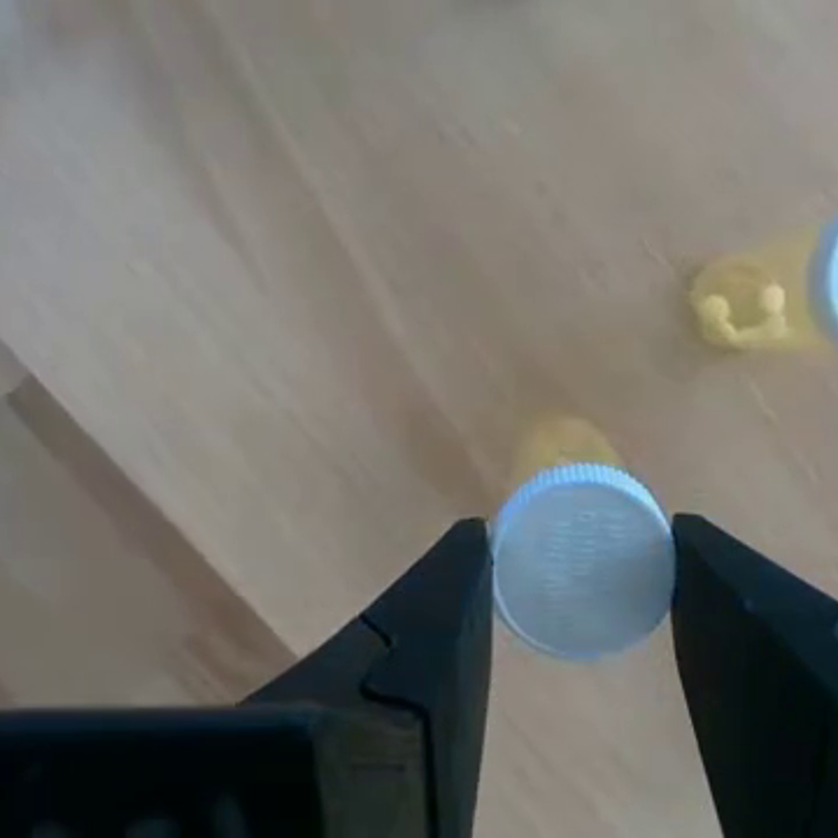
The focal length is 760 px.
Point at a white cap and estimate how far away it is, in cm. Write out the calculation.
Pixel: (583, 538)
Edge pixels: (583, 464), (583, 659)
Apparent span = 659 - 464 = 195 px
Real span ≈ 2.6 cm
Distance from the camera = focal length · real span / apparent span = 760 · 2.6 / 195 = 10.1 cm
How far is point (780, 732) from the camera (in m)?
0.067
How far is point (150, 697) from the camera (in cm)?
31.2
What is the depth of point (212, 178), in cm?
15.6
